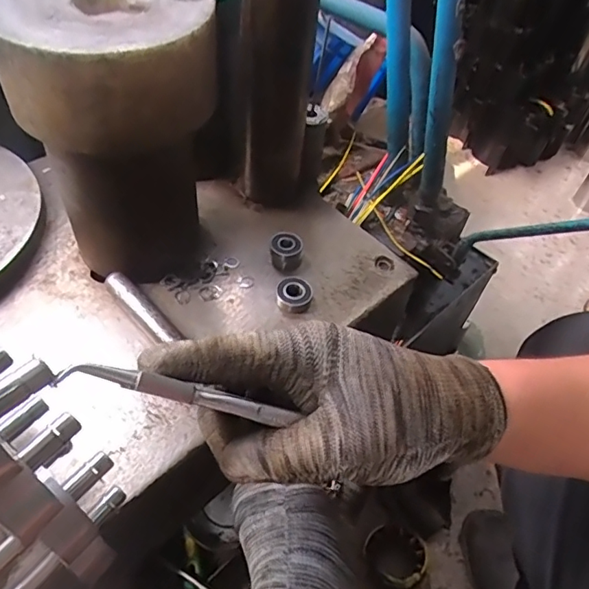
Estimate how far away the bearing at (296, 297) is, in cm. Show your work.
Edges: (294, 276), (294, 314)
Physical size ≈ 3.4 cm
Size in the image = 314 − 276 = 38 px
Focal length ≈ 510 px
Depth = focal length × physical size / size in the image = 510 × 3.4 / 38 = 45.6 cm
